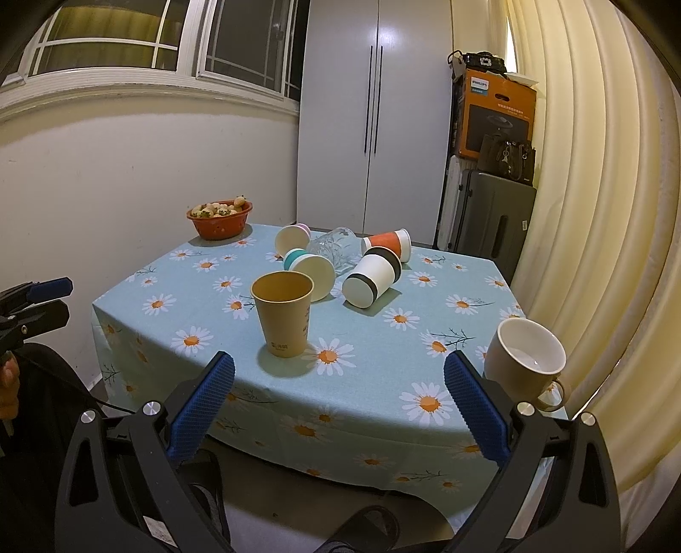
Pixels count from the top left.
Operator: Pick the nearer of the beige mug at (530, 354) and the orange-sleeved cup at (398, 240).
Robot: beige mug
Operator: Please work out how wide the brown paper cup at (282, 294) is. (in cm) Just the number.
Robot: 5.7
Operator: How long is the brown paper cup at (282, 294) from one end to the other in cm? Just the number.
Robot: 10.2
